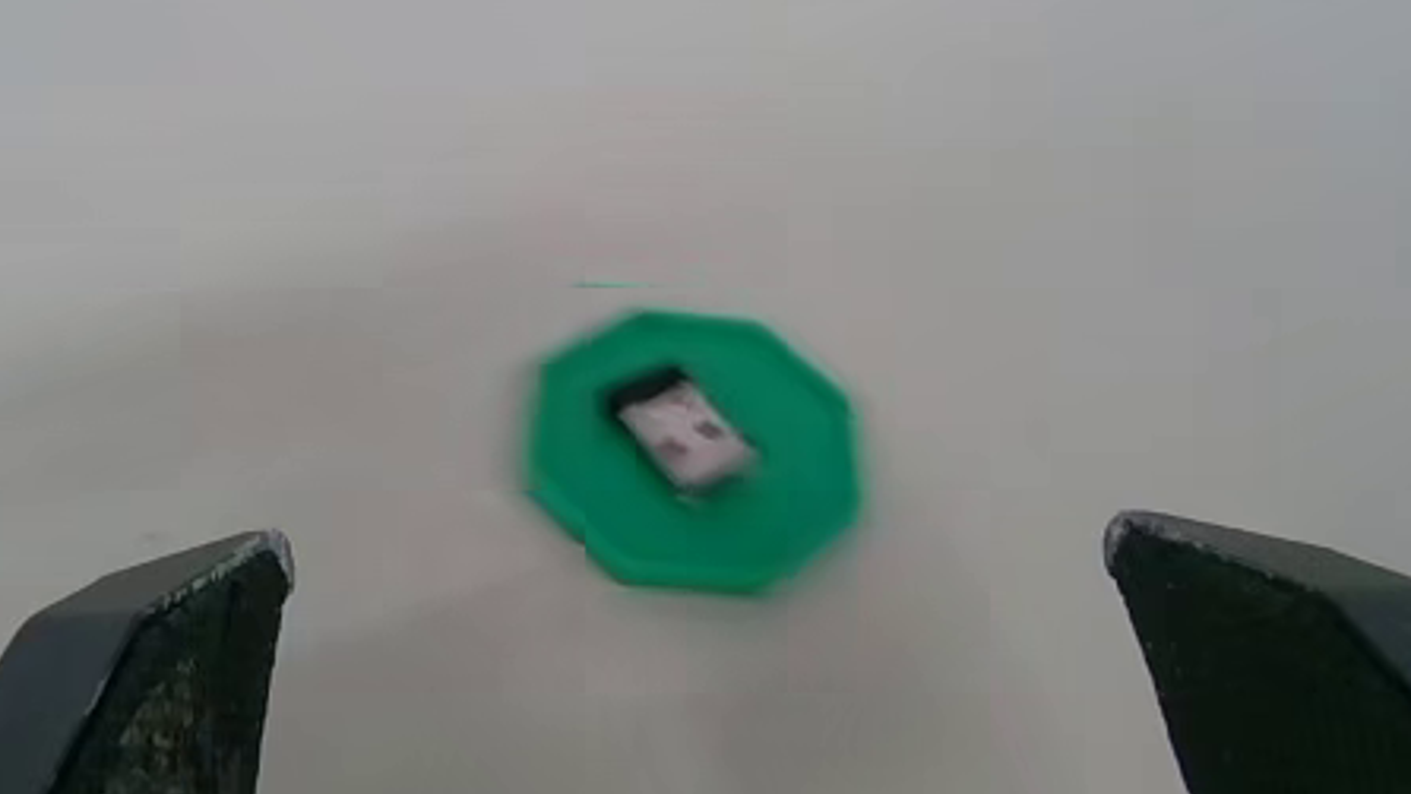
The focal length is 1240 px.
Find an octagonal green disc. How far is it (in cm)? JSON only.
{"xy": [751, 533], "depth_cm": 16.7}
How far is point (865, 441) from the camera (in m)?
0.180
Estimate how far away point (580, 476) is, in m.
0.170
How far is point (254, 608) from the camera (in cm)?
9.4
